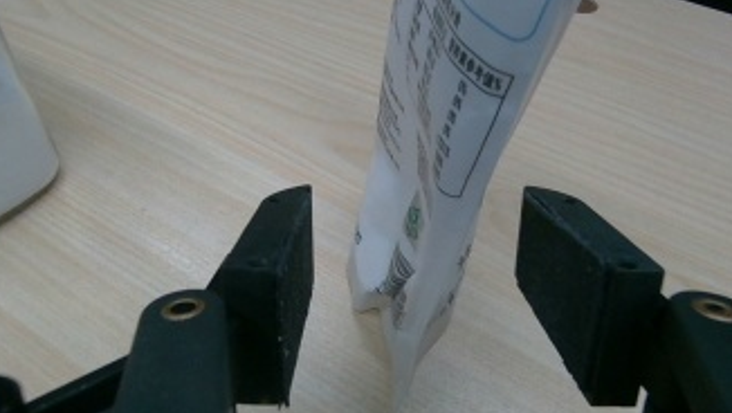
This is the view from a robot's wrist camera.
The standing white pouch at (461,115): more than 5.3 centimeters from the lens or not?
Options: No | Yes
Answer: Yes
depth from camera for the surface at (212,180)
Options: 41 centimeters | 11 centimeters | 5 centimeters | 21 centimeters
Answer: 21 centimeters
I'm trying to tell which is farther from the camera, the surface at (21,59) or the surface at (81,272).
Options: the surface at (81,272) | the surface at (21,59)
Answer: the surface at (21,59)
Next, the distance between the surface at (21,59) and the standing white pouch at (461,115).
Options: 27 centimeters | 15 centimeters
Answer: 27 centimeters
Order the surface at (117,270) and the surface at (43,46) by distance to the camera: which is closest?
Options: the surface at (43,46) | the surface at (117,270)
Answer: the surface at (117,270)
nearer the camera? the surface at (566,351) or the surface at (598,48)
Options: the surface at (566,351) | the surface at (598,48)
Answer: the surface at (566,351)
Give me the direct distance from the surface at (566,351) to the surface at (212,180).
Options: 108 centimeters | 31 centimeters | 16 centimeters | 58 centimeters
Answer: 16 centimeters
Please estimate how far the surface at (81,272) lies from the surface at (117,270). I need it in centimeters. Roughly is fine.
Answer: 1 centimeter
